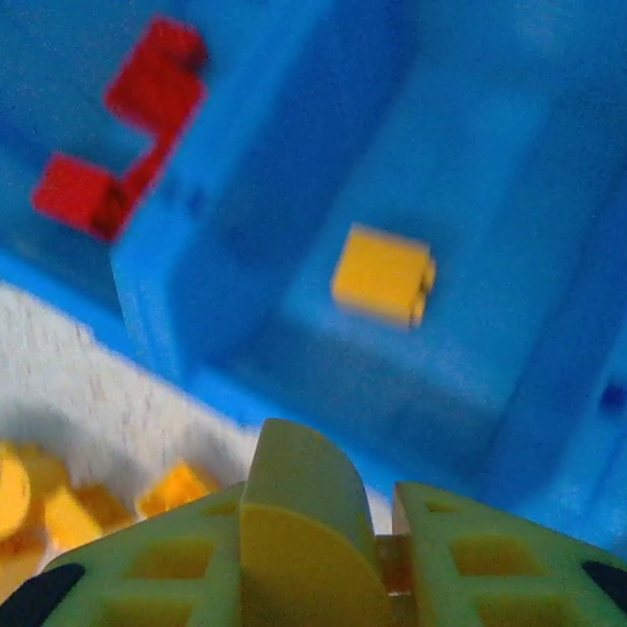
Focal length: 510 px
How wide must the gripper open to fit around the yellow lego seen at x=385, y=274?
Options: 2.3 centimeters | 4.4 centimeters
4.4 centimeters
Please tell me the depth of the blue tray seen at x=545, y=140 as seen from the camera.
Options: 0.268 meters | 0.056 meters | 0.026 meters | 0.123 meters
0.268 meters
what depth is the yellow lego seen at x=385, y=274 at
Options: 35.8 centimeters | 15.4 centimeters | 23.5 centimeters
23.5 centimeters
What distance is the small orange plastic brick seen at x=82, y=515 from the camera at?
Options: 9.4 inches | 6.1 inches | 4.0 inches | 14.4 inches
9.4 inches
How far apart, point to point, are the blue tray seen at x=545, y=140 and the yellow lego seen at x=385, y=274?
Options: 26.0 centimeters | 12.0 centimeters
12.0 centimeters
